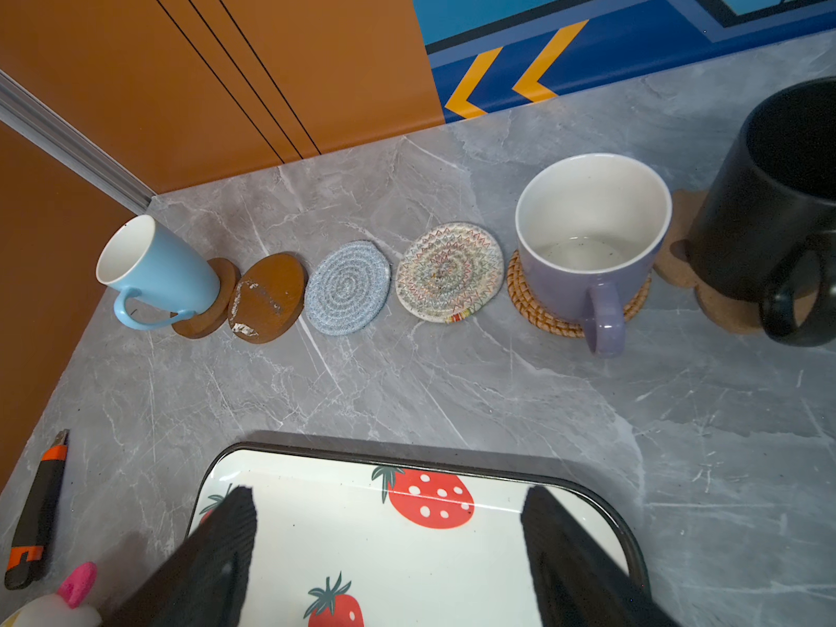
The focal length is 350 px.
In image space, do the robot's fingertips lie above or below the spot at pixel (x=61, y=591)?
In the shot, the robot's fingertips are above the spot at pixel (x=61, y=591).
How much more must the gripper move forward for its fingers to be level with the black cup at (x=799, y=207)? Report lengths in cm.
That'd be 11.1 cm.
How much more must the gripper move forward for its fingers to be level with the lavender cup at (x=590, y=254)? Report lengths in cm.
That'd be 21.5 cm.
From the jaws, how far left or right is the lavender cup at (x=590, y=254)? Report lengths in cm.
About 16.7 cm right, I think.
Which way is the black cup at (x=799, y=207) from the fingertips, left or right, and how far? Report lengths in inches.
Around 8.0 in right.
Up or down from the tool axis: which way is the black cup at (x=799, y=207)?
Move up.
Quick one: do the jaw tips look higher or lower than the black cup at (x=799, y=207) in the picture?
The jaw tips are lower in the picture.
